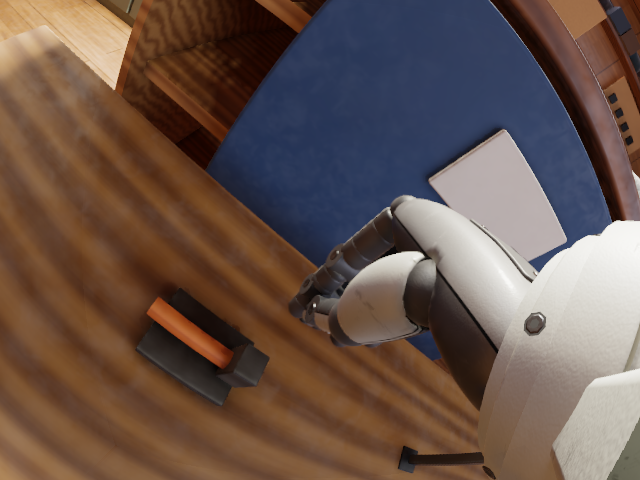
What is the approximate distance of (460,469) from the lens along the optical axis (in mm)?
428

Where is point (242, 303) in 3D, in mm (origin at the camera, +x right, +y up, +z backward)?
(-89, -73, -336)

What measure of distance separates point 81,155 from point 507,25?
55.0 centimetres

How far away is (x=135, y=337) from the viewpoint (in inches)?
9.59

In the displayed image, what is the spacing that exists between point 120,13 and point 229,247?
2237 millimetres

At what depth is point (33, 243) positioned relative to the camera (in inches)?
8.06

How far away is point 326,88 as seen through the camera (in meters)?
0.415

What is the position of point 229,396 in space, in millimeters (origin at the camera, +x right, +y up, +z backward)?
(-94, -162, -276)

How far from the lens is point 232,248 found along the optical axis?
1.181 feet

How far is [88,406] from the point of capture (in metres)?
0.184

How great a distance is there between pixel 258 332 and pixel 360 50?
0.390 metres

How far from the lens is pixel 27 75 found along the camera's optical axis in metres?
0.237

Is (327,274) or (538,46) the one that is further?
(538,46)

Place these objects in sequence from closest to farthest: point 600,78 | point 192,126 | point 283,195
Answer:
1. point 283,195
2. point 192,126
3. point 600,78

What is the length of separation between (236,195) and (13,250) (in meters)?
0.463

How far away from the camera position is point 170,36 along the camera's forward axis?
564mm

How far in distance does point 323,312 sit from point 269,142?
0.448 meters

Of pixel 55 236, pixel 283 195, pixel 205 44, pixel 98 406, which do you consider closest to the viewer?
pixel 98 406

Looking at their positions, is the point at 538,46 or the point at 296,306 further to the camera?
the point at 538,46

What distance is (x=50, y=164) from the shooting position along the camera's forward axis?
241 mm

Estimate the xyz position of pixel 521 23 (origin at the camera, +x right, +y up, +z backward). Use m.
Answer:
(0.274, 0.295, -0.273)

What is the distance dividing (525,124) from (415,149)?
0.576ft
